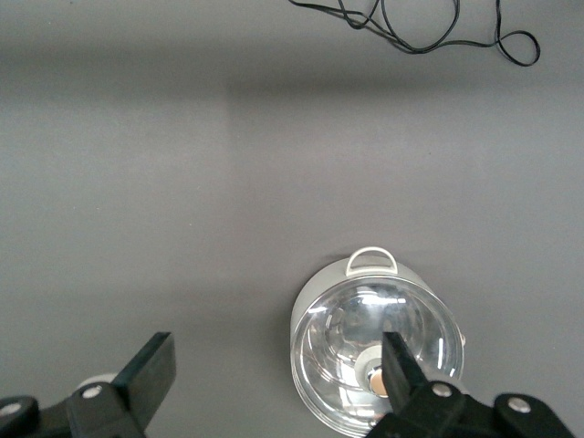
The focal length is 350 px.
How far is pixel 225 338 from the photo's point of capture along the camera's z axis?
24.78 inches

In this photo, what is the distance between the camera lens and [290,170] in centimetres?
59.6

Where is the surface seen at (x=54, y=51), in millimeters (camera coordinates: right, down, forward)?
(-402, -282, 585)

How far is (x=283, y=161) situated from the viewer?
595 mm

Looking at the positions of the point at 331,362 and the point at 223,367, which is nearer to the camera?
the point at 331,362

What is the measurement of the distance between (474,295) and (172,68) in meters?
0.643

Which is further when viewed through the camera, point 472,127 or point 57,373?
point 57,373

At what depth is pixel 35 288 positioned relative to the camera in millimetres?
628

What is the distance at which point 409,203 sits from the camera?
59.8 centimetres

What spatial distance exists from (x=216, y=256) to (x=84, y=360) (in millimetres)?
317

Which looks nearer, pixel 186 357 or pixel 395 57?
pixel 395 57

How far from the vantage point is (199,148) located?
1.954 ft

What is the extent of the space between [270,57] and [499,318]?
0.597m

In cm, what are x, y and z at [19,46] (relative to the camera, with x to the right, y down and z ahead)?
(-45.9, -29.1, 58.5)

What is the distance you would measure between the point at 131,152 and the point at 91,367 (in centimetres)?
39.8

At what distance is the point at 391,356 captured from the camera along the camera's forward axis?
0.429ft

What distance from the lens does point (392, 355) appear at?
131mm

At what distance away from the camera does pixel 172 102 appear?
0.589 meters

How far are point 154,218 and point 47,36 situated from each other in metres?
0.347

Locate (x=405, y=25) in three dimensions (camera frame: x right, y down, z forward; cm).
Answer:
(18.0, -31.7, 56.9)

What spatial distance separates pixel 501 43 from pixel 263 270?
0.544 meters
